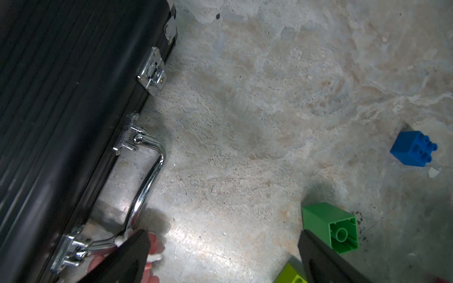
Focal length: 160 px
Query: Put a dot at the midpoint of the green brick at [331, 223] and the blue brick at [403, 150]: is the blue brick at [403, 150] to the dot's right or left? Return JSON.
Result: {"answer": "right"}
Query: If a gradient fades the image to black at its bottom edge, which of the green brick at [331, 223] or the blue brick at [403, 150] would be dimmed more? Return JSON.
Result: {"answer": "the green brick"}
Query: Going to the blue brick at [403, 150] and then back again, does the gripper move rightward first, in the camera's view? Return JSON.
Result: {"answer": "yes"}
